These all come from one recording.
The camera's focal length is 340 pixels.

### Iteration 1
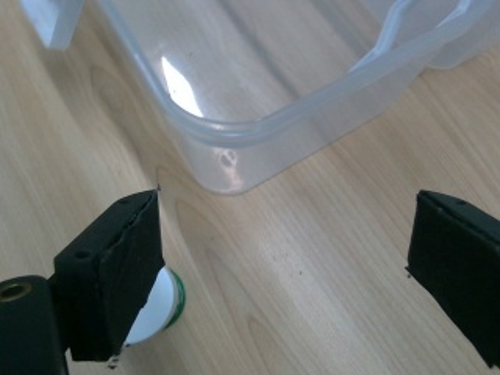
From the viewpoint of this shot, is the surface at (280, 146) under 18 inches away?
Yes
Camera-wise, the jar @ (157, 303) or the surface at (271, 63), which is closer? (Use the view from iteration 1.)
The jar @ (157, 303)

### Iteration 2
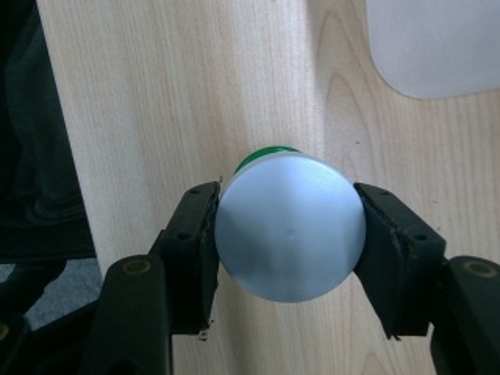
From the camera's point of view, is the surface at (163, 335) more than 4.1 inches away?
No
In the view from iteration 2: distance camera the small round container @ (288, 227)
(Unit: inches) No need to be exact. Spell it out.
Three inches

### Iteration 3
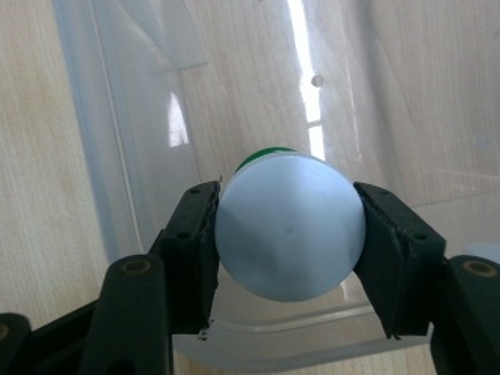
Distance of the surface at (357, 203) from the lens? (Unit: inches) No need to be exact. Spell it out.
Four inches
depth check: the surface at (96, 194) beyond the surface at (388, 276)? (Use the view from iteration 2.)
Yes
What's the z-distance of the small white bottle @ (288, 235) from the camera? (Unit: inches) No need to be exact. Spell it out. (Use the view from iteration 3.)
Three inches
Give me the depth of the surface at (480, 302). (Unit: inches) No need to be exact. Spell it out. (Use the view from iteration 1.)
Three inches
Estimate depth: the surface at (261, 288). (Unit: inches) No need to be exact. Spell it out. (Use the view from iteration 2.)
Four inches
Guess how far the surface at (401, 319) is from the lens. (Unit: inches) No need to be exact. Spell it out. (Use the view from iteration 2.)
Three inches
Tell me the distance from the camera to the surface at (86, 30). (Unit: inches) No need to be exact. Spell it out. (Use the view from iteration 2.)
Six inches
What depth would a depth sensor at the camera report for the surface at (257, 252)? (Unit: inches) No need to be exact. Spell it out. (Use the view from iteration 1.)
Nine inches
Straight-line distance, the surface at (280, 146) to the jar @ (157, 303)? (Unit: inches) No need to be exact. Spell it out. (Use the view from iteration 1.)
Five inches
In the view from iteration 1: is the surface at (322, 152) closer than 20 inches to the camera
Yes
